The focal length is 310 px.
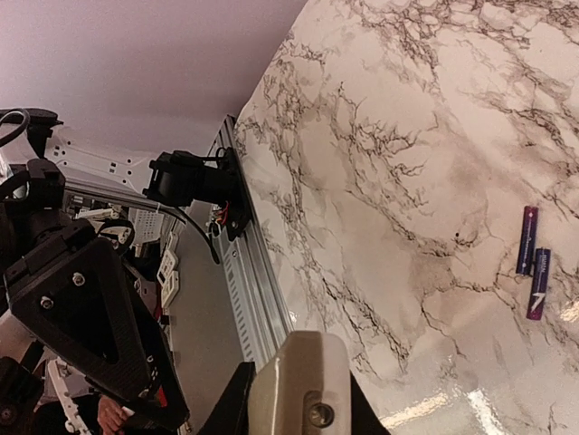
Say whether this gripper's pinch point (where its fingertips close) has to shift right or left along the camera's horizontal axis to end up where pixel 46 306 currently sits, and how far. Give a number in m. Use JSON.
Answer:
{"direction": "left", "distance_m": 0.116}

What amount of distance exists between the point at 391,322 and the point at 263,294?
8.13 inches

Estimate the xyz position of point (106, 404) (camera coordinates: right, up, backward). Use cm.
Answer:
(-47.4, -50.9, -64.1)

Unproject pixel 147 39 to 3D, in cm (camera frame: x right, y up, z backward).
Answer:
(-26.1, 34.0, -50.1)

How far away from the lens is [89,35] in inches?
17.86

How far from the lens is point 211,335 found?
20.85 inches

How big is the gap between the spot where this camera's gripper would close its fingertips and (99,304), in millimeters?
100

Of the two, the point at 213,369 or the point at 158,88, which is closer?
the point at 213,369

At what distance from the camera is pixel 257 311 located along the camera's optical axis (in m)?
0.410

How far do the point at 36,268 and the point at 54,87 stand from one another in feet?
1.945

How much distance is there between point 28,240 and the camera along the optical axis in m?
0.181

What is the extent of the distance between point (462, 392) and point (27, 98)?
841 millimetres

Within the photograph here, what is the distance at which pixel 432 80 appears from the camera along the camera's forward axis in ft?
0.783

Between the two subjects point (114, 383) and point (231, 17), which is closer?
point (114, 383)

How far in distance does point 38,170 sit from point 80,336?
0.182m

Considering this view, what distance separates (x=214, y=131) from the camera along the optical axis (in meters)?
0.700

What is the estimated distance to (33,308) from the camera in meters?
0.110

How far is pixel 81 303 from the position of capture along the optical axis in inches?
5.01

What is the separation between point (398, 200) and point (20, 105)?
0.758 metres

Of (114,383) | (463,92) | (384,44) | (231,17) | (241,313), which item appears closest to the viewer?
(114,383)

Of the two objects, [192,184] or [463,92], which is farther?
[192,184]

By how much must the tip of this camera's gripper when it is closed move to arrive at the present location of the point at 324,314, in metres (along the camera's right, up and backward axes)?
(0.040, -0.049, -0.210)

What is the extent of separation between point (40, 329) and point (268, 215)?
1.139 feet

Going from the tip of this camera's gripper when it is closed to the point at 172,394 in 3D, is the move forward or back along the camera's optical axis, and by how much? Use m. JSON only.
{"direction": "forward", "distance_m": 0.055}

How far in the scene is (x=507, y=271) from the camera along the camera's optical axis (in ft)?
0.538

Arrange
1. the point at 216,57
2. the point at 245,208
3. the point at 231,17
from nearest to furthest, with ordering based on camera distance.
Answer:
the point at 245,208 → the point at 231,17 → the point at 216,57

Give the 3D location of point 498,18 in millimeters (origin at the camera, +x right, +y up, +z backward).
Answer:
(181, 164, -181)
